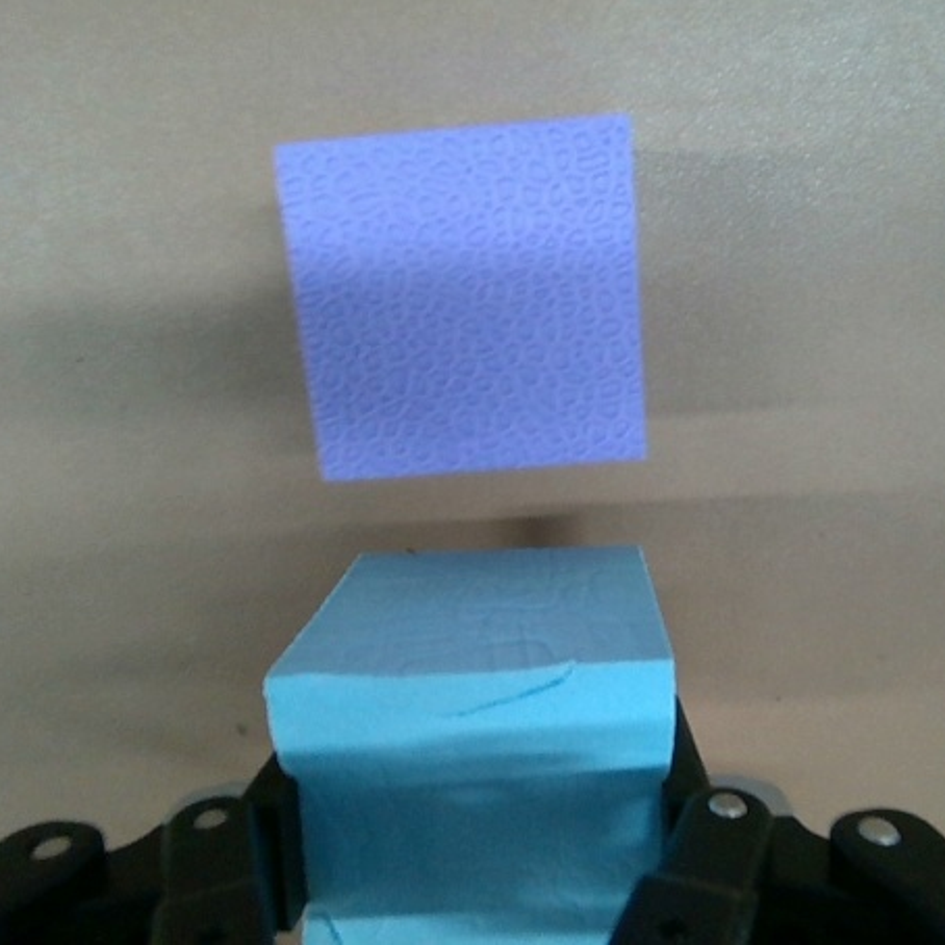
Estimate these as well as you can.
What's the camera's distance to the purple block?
Around 5.3 inches.
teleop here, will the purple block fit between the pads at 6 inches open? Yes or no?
Yes.
